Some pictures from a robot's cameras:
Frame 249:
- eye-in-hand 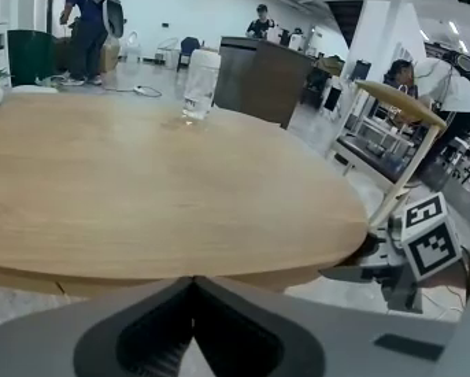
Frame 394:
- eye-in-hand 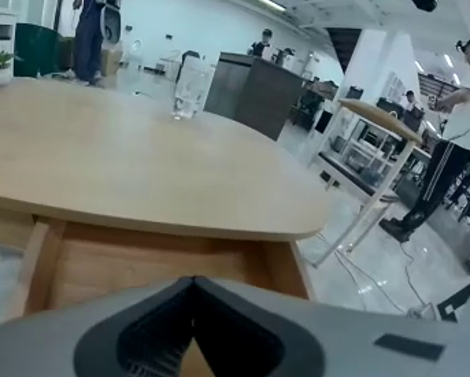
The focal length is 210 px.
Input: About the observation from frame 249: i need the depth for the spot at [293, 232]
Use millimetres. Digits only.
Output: 242
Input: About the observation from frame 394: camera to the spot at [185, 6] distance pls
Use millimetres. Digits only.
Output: 3671
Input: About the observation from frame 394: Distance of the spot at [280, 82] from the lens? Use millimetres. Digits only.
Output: 1447
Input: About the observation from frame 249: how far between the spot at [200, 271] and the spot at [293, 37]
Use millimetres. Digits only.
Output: 1859
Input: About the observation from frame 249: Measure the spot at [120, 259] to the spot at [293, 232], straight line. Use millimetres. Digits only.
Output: 187
